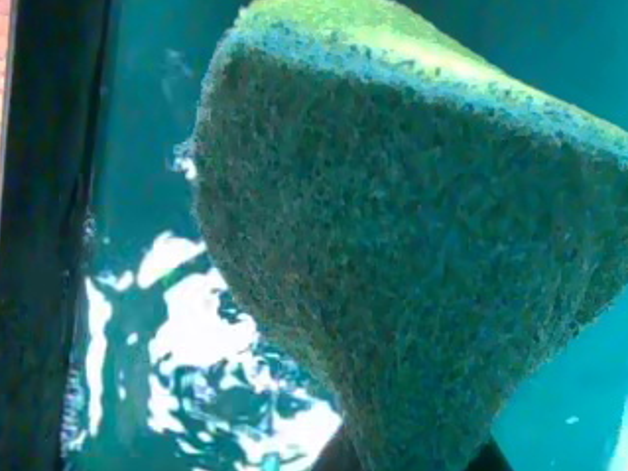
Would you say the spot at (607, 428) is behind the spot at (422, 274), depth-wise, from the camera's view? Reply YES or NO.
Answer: YES
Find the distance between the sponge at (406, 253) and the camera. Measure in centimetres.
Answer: 6.9 centimetres
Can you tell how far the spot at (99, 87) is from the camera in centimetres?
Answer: 16.7 centimetres
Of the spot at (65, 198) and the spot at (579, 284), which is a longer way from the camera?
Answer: the spot at (65, 198)
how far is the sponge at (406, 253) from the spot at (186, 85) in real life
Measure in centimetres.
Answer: 11.5 centimetres
